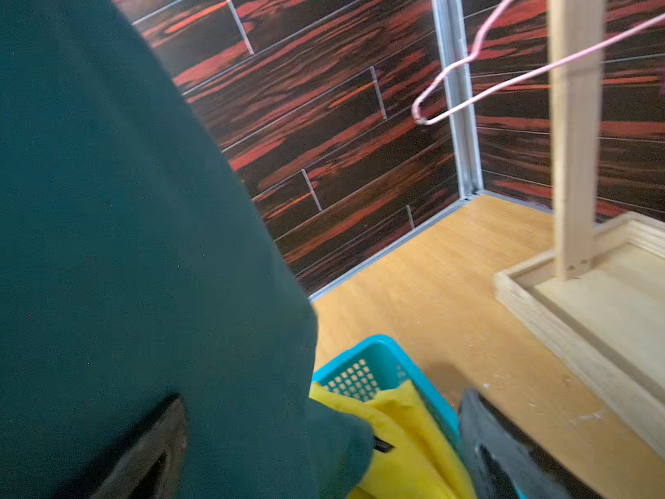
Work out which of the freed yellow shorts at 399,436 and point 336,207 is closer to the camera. The freed yellow shorts at 399,436.
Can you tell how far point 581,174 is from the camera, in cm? 39 centimeters.
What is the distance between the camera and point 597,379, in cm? 35 centimeters.
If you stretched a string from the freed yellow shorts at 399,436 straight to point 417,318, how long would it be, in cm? 28 centimeters.
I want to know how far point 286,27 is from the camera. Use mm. 530 millimeters.
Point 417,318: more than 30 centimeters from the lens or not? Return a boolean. True
